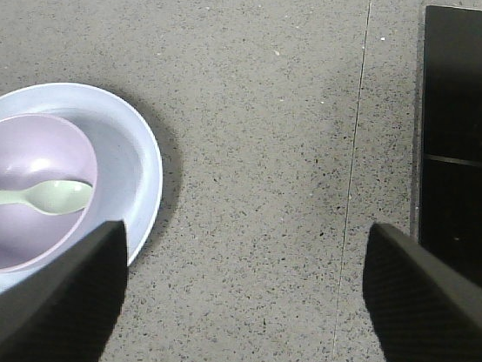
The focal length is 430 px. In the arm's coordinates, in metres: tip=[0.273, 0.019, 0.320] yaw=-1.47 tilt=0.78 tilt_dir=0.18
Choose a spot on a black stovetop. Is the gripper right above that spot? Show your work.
Black stovetop: at (471, 133)
Going straight down, the gripper lands at: (267, 306)
Error right in the image ≈ 0.191 m
Error up in the image ≈ 0.154 m
Image right, in the arm's axes = (cos(yaw), sin(yaw)) = (cos(-1.47), sin(-1.47)) = (0.101, -0.995)
Image up, in the arm's axes = (-sin(yaw), cos(yaw)) = (0.995, 0.101)
Move = error right × image right + error up × image up = 0.191 × (0.101, -0.995) + 0.154 × (0.995, 0.101) = (0.173, -0.174) m
Target = tip + move = (0.273, 0.019) + (0.173, -0.174) = (0.446, -0.155) m
Distance to move = √(0.173² + (-0.174)²) = 0.245 m
Lined up (within 0.02 m)? 0.245 ≥ 0.02, so no
